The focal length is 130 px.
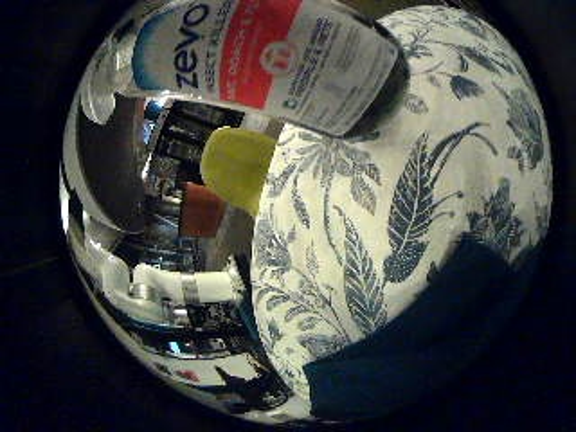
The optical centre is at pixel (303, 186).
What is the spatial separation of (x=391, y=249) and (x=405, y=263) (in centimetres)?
1.5

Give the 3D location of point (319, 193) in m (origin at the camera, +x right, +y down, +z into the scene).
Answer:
(0.013, 0.013, 0.135)

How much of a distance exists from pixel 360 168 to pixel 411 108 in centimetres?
7.0

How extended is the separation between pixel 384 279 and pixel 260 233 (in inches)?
6.52

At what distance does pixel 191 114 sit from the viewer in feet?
7.172

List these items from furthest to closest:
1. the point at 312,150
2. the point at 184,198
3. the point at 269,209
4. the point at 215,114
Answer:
the point at 215,114 → the point at 184,198 → the point at 269,209 → the point at 312,150

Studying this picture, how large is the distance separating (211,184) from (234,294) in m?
0.525

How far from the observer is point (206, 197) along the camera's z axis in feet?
6.434

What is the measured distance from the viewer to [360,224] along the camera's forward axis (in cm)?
10.1

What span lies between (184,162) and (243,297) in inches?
128.03

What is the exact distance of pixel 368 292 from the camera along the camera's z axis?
80 mm

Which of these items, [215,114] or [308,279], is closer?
[308,279]

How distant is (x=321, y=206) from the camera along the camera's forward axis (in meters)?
0.130

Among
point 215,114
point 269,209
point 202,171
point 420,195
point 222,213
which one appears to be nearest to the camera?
point 420,195

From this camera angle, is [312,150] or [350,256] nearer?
[350,256]

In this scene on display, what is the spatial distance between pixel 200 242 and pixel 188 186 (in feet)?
6.703

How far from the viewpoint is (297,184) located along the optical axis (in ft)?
0.518

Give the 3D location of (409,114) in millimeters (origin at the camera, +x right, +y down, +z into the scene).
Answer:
(86, -56, 88)

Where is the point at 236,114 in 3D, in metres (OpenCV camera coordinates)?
(-1.673, -1.587, 2.792)

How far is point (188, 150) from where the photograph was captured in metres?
2.376

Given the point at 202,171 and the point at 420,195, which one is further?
the point at 202,171

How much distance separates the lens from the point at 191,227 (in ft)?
5.974

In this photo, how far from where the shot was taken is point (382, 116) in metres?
0.106
